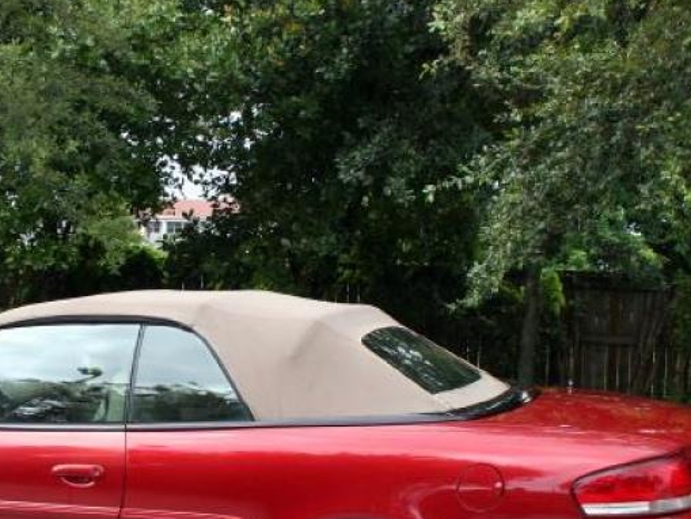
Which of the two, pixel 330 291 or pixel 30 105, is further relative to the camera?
pixel 330 291

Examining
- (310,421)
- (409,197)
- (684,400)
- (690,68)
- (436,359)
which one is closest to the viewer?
(310,421)

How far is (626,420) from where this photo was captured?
4.55 meters

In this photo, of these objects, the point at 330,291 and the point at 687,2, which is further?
the point at 330,291

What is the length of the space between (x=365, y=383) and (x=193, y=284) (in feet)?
30.0

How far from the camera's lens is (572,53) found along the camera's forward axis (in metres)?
7.81

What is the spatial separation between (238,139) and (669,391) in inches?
208

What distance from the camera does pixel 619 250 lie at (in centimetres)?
1153

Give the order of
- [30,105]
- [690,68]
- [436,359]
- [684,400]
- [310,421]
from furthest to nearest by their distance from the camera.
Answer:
[684,400], [30,105], [690,68], [436,359], [310,421]

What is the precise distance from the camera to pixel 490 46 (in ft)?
30.7

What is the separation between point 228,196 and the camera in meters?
12.5

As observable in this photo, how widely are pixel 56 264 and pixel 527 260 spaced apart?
6.16 metres

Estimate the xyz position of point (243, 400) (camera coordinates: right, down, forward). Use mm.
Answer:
(-386, 534, 4461)

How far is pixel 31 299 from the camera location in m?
14.3

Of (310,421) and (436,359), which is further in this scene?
(436,359)

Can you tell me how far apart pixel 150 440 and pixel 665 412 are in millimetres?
2048

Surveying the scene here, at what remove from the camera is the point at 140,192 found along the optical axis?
11844 millimetres

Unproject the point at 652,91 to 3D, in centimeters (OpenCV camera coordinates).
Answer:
(179, -98, 724)

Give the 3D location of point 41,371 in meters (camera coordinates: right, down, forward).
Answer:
(-1.25, 0.46, 4.77)

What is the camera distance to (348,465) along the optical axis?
419 centimetres

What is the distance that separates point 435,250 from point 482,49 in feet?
11.8

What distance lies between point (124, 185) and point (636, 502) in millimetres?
8203

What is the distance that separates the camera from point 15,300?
1469 centimetres
